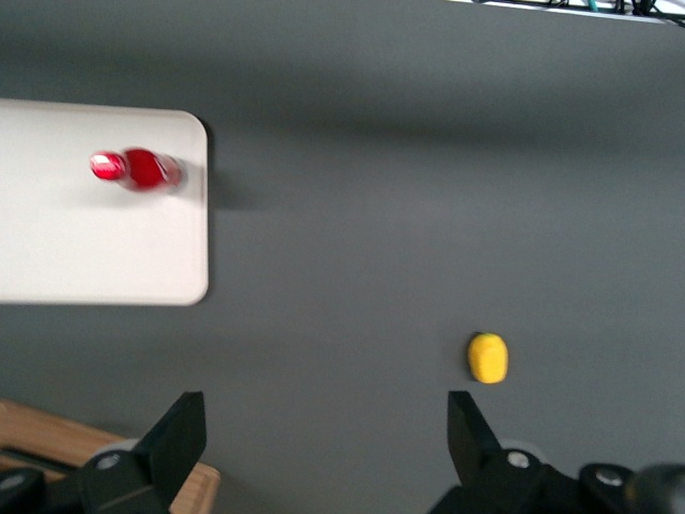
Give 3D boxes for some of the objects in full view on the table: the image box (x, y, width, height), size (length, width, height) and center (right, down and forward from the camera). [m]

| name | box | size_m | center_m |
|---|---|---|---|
| yellow oval object | [468, 333, 40, 51] | [0.074, 0.052, 0.042] | [0.223, 0.154, 0.637] |

